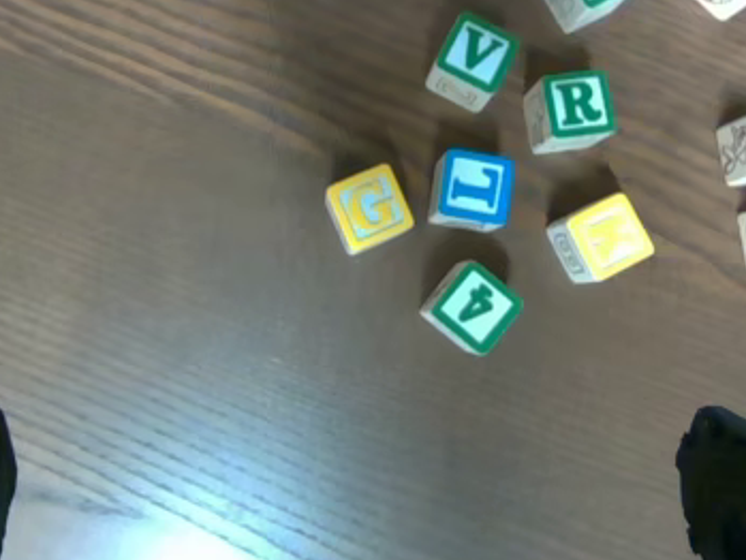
left or right of the jaws: the plain yellow block at (366, 204) right
I'm aiming for the cube at (471, 308): left or right from here? right
What's the approach-axis offset to the plain yellow block at (366, 204) from the fingertips in centimeters? Number only. 19.9
